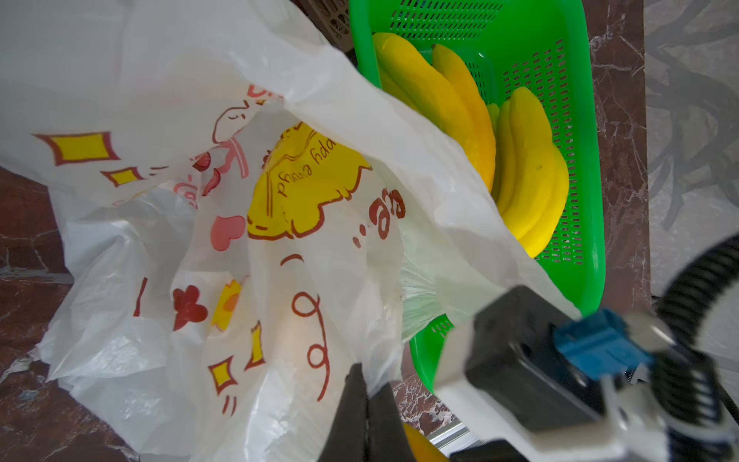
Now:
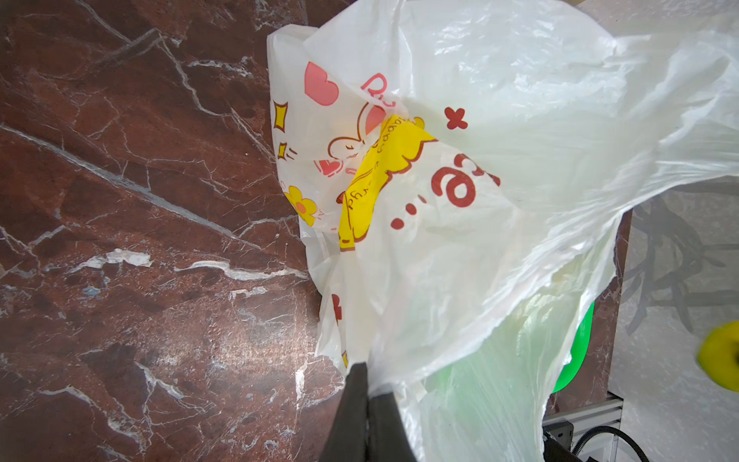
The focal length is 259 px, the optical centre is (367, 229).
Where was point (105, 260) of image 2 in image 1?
[30, 359]
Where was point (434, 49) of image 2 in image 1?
out of view
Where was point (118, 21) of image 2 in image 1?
out of view
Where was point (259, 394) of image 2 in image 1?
hidden
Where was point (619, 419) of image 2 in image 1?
hidden
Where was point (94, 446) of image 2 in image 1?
out of view
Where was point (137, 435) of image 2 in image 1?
out of view
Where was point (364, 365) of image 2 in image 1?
on the gripper
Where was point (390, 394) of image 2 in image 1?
moved
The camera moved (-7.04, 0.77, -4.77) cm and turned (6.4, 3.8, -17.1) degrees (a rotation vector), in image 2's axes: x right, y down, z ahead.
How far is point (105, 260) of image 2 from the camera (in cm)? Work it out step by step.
Same point in image 1: (30, 359)
Lens distortion: small, but non-square pixels can throw off triangulation
Depth by eye ≈ 22.6 cm
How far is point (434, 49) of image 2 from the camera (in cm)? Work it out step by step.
Same point in image 1: out of view, so can't triangulate
Depth by eye ≈ 14.0 cm
